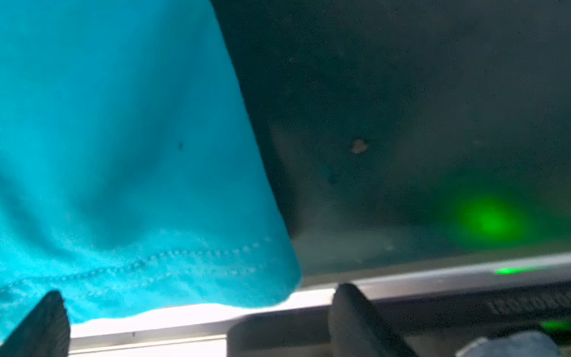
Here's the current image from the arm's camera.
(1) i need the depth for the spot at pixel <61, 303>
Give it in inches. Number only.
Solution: 3.5
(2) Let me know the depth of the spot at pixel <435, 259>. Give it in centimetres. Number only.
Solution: 13.3
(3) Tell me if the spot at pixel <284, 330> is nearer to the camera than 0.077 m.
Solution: No.
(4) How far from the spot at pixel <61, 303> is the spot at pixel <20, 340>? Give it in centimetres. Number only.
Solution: 1.6
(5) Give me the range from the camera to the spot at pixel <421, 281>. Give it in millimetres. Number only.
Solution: 138
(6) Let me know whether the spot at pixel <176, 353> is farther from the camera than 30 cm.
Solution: No.
